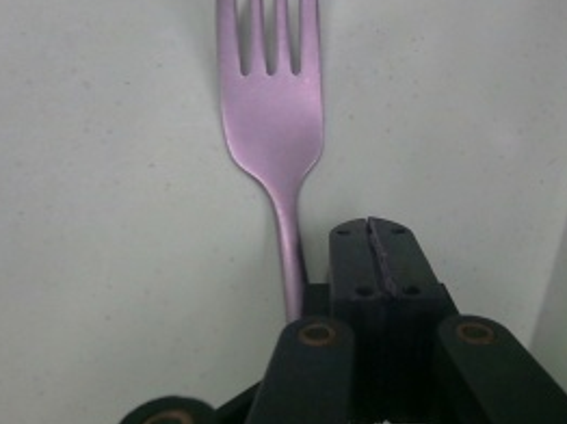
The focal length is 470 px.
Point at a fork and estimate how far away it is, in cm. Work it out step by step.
Pixel: (271, 117)
Endpoints: (228, 145), (323, 140)
Apparent size = sqrt((323 - 228)^2 + (145 - 140)^2) = 95 px
Actual size: about 2.3 cm
Depth = focal length * actual size / apparent size = 470 * 2.3 / 95 = 11.4 cm
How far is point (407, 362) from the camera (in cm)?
7.7
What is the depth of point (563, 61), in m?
0.133
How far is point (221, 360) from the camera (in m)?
0.104
